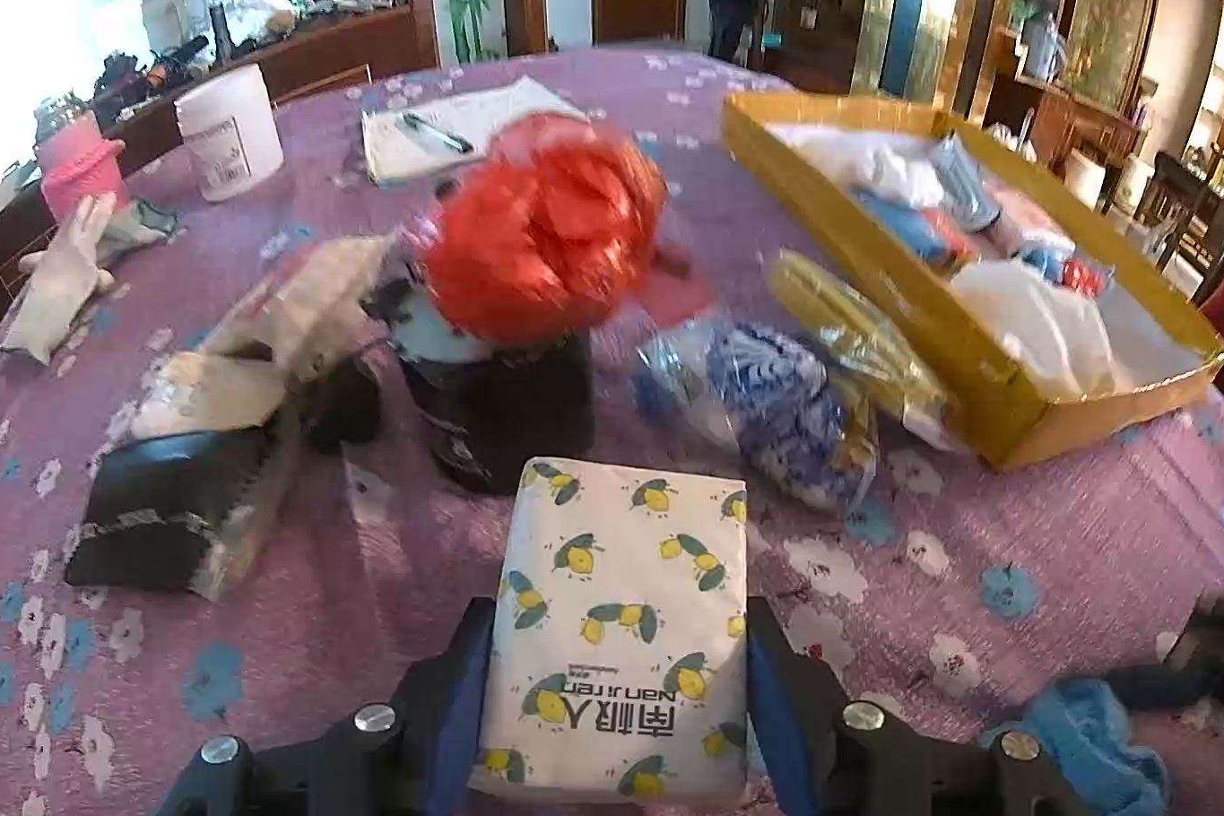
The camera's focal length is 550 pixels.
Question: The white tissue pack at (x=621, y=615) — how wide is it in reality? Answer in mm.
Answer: I'd say 50 mm.

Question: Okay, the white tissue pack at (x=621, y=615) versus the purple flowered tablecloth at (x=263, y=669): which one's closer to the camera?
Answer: That would be the white tissue pack.

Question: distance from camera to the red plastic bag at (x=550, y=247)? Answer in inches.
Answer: It's about 4.4 in away.

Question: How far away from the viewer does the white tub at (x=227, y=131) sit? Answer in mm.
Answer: 302 mm or so.

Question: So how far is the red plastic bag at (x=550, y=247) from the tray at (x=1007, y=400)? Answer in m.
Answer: I'd say 0.159 m.

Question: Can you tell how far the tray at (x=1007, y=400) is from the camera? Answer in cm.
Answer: 15.7 cm from the camera.

